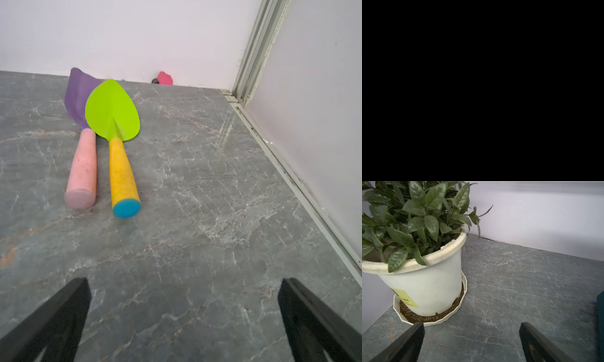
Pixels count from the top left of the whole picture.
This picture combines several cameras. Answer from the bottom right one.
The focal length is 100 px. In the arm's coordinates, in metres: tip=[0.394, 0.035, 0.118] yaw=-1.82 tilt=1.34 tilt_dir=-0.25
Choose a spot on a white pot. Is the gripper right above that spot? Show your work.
White pot: at (424, 284)
Where the gripper would land: (470, 357)
Gap right in the picture ≈ -0.064 m
Gap up in the picture ≈ 0.057 m
Picture right, in the arm's axes = (cos(yaw), sin(yaw)) = (cos(-1.82), sin(-1.82)) = (-0.247, -0.969)
Picture up, in the arm's axes = (-sin(yaw), cos(yaw)) = (0.969, -0.247)
Move = gap right × picture right + gap up × picture up = -0.064 × (-0.247, -0.969) + 0.057 × (0.969, -0.247) = (0.071, 0.048) m
New position = tip + move = (0.394, 0.035) + (0.071, 0.048) = (0.465, 0.083) m
Distance to move = √(0.071² + 0.048²) = 0.086 m
Lined up (within 0.02 m)? 0.086 ≥ 0.02, so no
